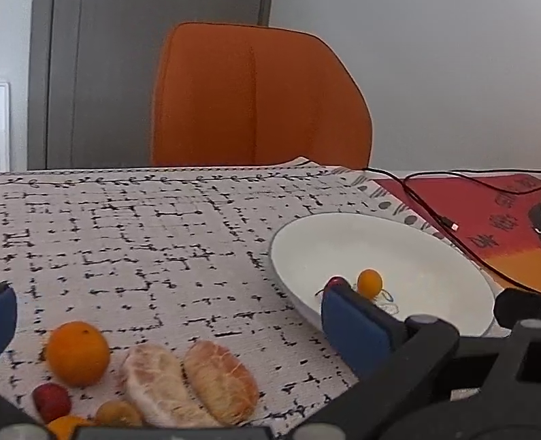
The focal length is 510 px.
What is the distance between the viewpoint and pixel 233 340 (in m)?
0.363

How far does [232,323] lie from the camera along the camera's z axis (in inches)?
14.97

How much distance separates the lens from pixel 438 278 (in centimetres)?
46.3

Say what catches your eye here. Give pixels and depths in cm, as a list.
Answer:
- small yellow-orange fruit (118, 413): 25.5 cm
- orange chair (259, 96): 95.2 cm
- small red fruit (50, 400): 25.3 cm
- worktop (73, 232): 43.7 cm

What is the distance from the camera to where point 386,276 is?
0.472 metres

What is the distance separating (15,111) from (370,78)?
116.2cm

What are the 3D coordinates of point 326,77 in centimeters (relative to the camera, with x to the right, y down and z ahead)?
(11.7, -28.0, 98.8)

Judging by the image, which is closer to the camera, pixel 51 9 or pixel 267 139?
pixel 267 139

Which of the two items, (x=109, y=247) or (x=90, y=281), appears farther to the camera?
(x=109, y=247)

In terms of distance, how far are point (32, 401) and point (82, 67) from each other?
60.92 inches

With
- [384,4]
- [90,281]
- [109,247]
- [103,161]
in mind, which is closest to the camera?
[90,281]

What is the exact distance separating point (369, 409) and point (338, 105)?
0.955 meters

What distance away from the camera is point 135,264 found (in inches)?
16.23

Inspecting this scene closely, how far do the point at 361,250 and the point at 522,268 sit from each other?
0.234 metres

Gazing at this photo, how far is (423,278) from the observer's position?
469mm

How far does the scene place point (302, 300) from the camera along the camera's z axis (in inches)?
14.45

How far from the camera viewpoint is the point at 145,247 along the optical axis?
1.459 ft

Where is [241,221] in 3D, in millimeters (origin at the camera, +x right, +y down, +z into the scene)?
(-30, 2, 524)
